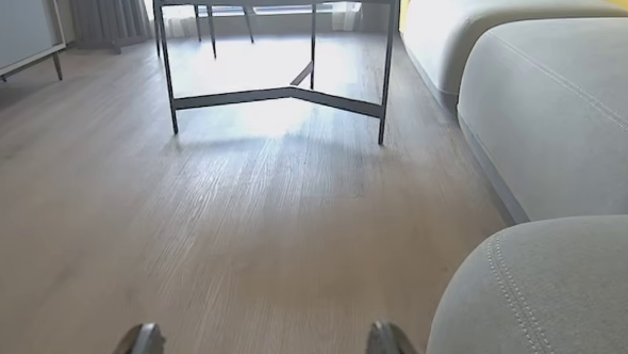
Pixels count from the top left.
Question: closer to camera: the surface at (104, 146) or the surface at (420, 263)?
Answer: surface at (420, 263)

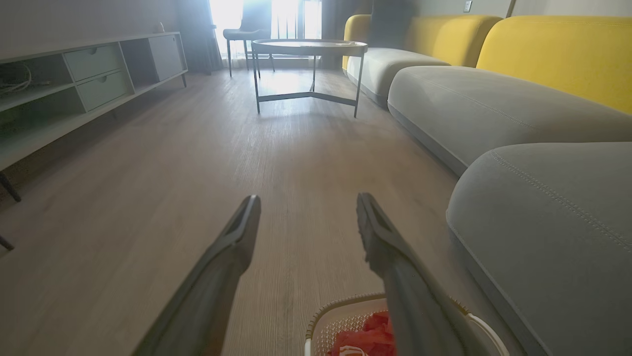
Question: closer to camera: the surface at (271, 15) or the surface at (42, 167)?
Answer: surface at (42, 167)

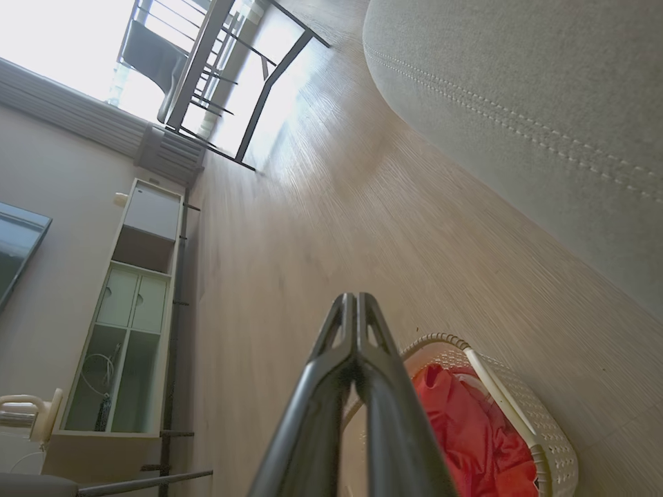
Question: closer to camera: the chair at pixel (148, 55) or the pale cabinet at pixel (126, 330)?
Answer: pale cabinet

